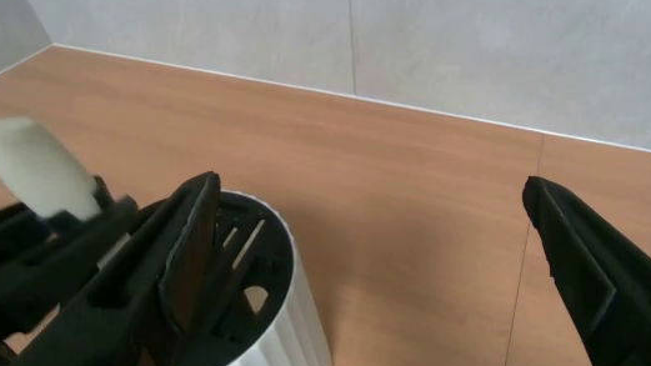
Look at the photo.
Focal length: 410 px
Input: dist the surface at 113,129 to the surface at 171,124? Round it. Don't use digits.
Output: Twelve centimetres
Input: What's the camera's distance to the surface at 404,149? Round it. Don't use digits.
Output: Fifty-five centimetres
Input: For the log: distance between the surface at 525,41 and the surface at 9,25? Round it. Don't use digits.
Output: One hundred five centimetres
